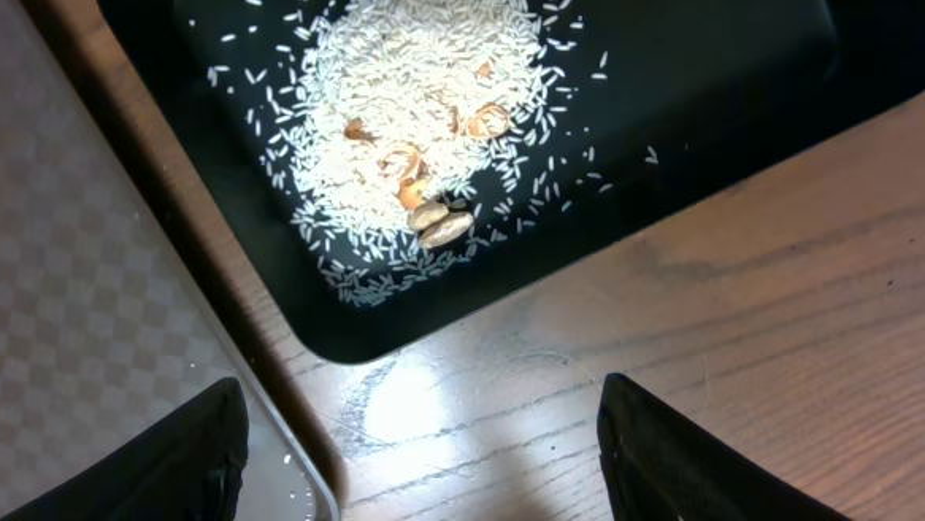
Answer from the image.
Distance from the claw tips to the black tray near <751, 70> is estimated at 22.2 centimetres.
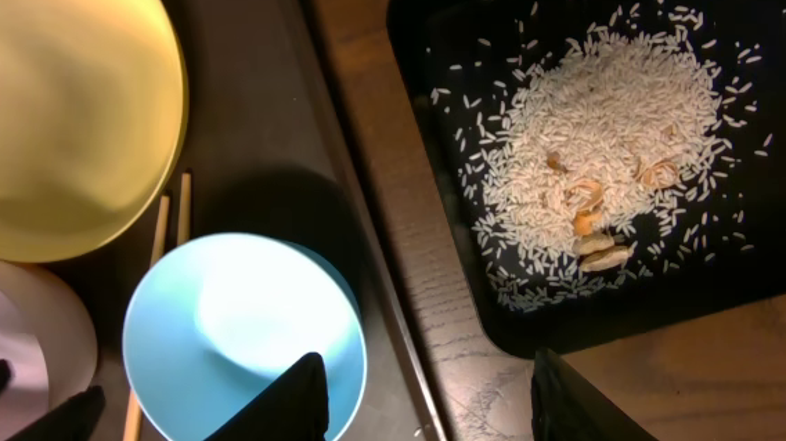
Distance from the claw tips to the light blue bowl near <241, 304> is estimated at 19.2 centimetres.
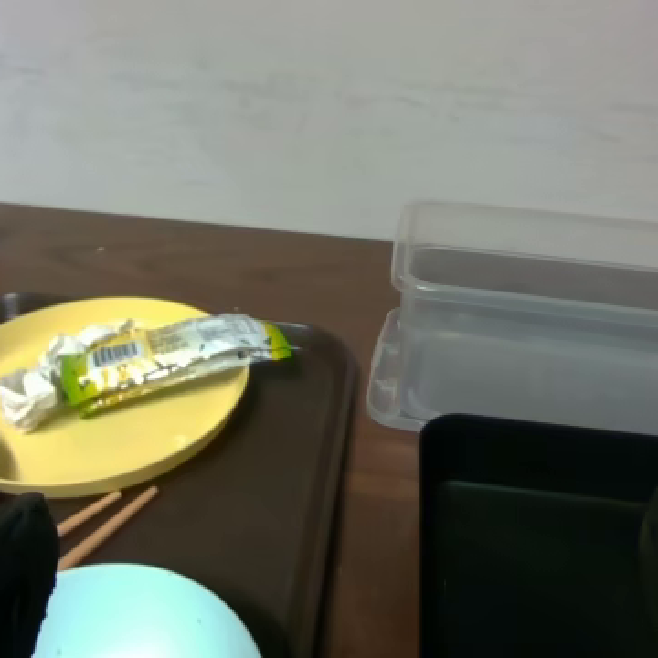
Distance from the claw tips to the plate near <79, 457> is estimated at 27.4 centimetres.
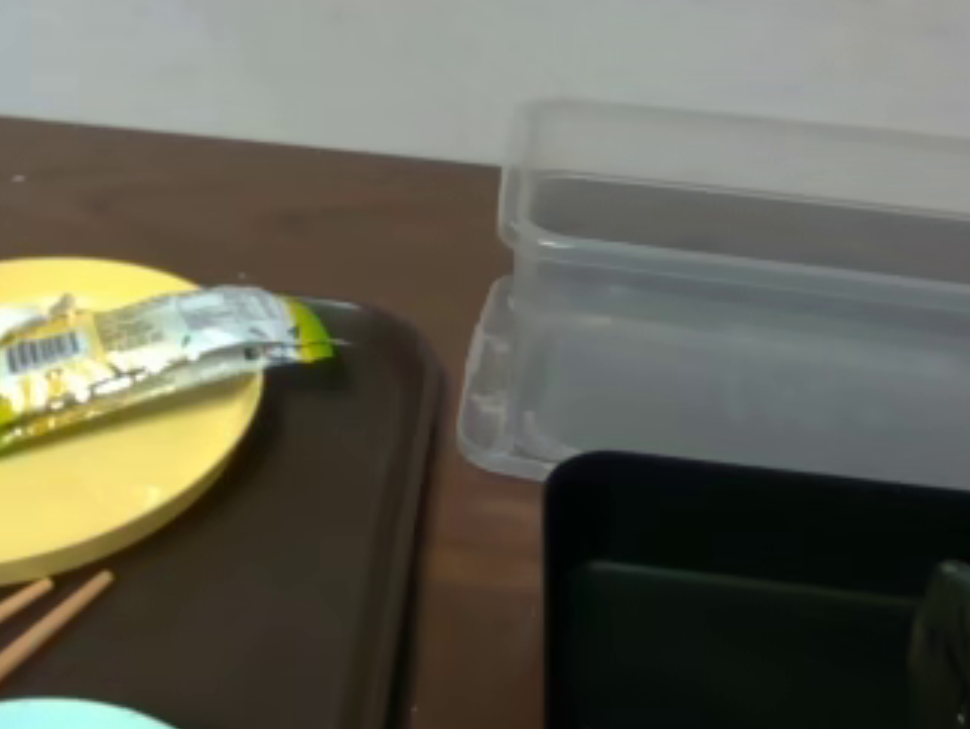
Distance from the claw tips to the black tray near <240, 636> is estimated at 21.9 centimetres.
